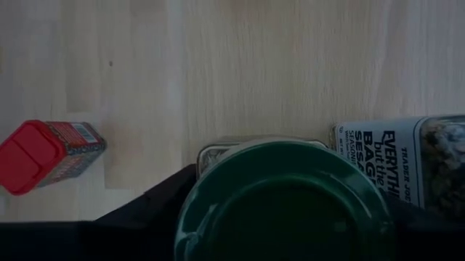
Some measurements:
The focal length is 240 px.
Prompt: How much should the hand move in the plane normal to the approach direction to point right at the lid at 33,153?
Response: left: 19.6 centimetres, then down: 3.9 centimetres

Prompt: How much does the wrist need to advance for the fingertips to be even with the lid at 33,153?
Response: 9.8 centimetres

